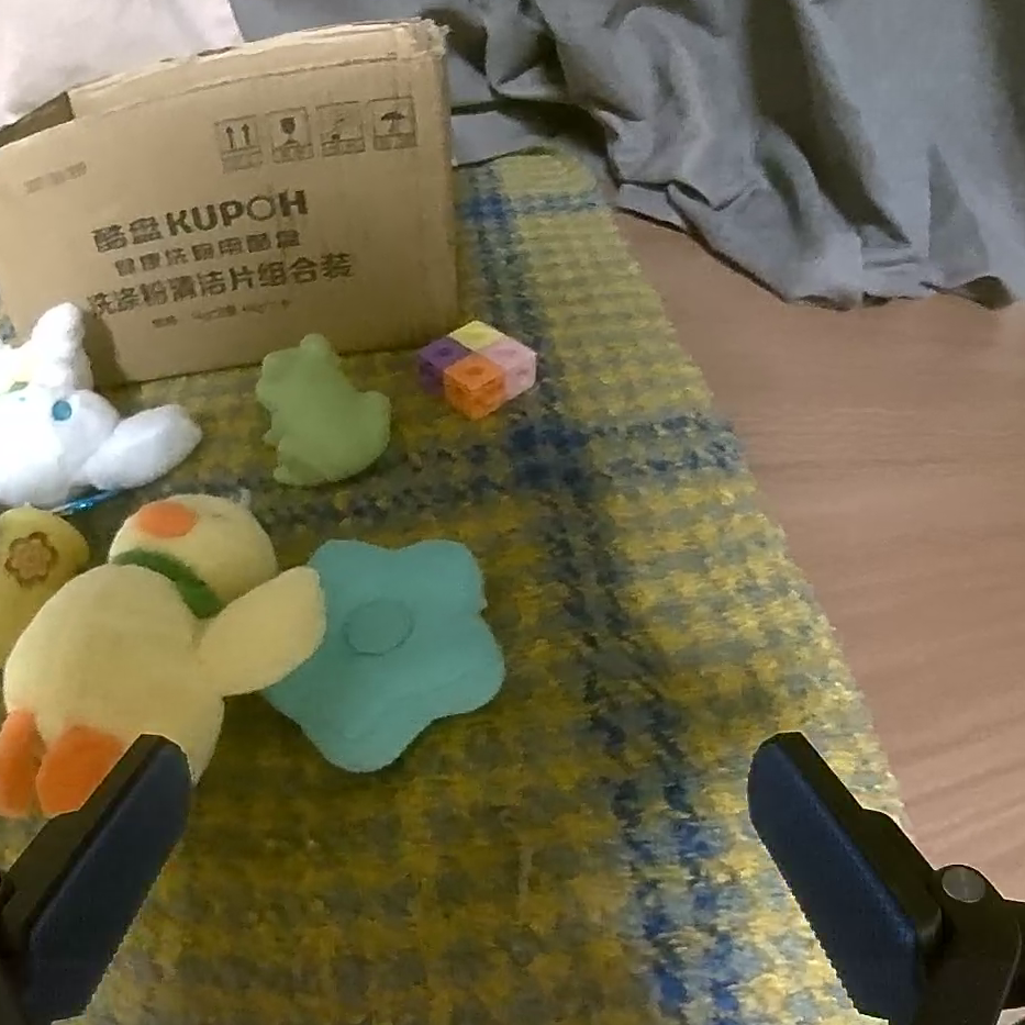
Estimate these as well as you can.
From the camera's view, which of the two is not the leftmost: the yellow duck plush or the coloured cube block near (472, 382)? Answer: the coloured cube block
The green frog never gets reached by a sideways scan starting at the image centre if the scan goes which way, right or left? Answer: right
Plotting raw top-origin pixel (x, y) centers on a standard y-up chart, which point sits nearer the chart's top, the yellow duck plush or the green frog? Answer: the yellow duck plush
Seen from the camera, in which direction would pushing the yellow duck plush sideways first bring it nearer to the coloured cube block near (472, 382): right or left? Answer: right
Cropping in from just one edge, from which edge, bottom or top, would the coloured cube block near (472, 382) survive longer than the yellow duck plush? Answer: bottom
